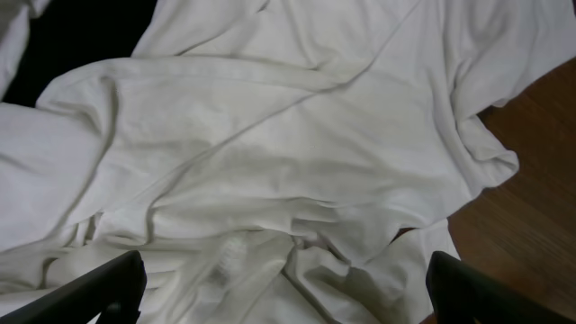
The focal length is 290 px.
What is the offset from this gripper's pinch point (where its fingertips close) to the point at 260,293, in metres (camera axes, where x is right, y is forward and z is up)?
(-0.016, 0.075, -0.043)

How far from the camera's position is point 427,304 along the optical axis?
0.750ft

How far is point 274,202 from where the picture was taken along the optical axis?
19.1 centimetres

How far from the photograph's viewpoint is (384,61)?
0.20m

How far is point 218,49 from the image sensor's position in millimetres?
183

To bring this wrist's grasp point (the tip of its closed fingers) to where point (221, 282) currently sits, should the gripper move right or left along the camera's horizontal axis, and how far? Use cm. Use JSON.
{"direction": "left", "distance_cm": 3.6}

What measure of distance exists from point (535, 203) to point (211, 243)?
25.9cm

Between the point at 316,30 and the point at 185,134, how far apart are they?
109 mm

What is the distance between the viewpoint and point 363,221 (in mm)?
212

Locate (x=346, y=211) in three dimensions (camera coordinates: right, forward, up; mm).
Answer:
(42, 212, -35)

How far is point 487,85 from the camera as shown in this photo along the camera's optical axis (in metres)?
0.19

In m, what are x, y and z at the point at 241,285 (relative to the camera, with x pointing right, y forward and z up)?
(-0.027, 0.168, -0.071)

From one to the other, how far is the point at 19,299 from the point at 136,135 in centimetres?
9.9

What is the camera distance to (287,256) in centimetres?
18.4

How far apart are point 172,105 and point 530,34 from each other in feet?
0.76

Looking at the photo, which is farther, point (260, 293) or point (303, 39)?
point (303, 39)

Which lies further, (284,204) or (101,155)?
(284,204)

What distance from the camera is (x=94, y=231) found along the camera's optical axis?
181 millimetres

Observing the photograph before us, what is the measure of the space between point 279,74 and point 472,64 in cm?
13.0

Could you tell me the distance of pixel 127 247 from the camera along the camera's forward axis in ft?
0.59

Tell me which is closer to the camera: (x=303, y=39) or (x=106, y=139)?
(x=106, y=139)

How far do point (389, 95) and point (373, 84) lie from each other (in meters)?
0.01

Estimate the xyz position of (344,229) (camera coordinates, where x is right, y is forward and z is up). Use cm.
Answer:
(3.9, 20.8, -4.8)

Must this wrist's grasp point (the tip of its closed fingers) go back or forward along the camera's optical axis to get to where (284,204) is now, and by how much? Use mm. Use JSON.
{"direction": "forward", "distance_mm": 96}

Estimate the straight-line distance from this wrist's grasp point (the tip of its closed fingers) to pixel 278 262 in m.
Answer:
0.09
